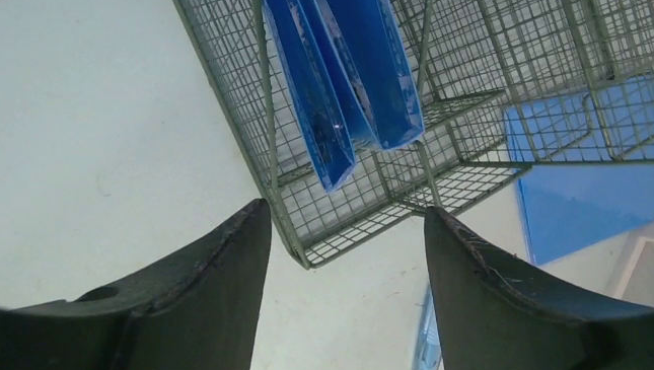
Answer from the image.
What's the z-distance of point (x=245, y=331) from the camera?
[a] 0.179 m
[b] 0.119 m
[b]
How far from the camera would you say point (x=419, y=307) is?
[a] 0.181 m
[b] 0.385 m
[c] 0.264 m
[b]
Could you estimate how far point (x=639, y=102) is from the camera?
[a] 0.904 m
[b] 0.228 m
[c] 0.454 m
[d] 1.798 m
[c]
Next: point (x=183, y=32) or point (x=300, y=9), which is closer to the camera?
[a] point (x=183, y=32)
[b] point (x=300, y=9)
[b]
